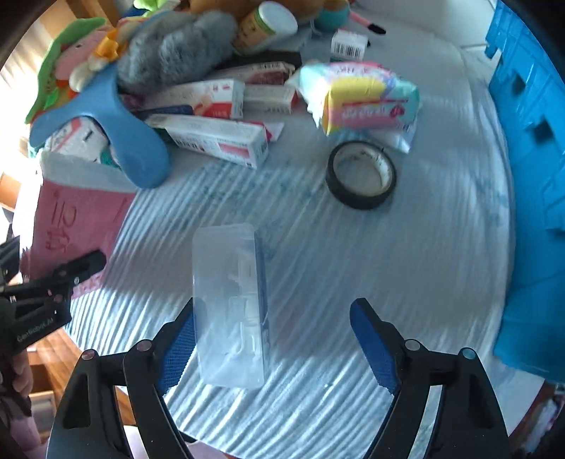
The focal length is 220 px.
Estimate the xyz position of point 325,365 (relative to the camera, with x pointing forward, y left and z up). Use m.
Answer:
(0.134, -0.032, -0.089)

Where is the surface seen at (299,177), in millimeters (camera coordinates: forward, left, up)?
(167, -16, 50)

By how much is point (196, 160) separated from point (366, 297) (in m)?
0.191

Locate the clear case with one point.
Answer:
[230, 304]

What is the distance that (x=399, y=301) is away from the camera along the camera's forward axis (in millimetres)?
133

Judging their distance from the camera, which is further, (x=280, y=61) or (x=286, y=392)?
(x=280, y=61)

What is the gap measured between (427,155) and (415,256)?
0.094 metres

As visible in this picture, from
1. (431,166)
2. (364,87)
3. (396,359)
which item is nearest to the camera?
(396,359)

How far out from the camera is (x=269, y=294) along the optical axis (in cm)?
15.2

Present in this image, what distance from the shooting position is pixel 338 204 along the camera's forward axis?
0.514 ft

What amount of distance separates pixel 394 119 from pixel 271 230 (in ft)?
0.432

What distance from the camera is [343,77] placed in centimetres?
11.9

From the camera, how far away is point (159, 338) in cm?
7.6

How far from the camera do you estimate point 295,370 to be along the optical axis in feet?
0.449

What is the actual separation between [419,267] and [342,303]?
0.211 feet

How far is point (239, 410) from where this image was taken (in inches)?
5.33

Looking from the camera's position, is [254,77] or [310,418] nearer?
[310,418]

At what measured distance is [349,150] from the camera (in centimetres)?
15.7
